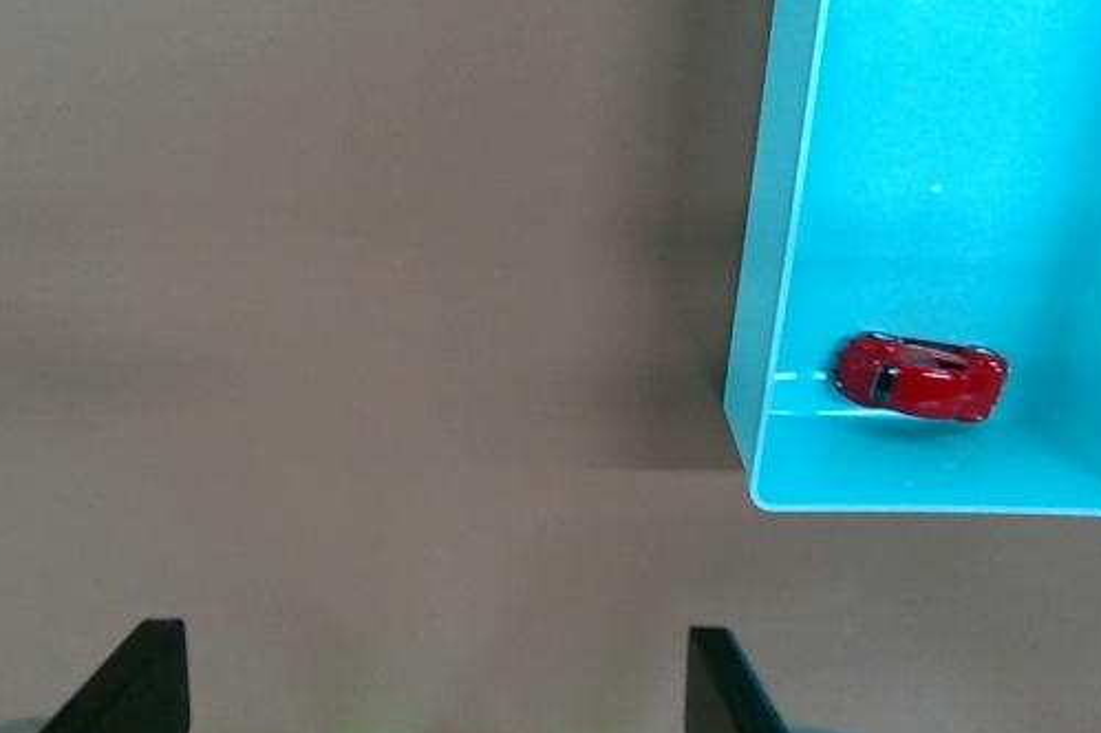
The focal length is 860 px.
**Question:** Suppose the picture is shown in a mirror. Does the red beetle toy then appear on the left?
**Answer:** Yes.

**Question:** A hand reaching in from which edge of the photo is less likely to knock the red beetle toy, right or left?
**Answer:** Left.

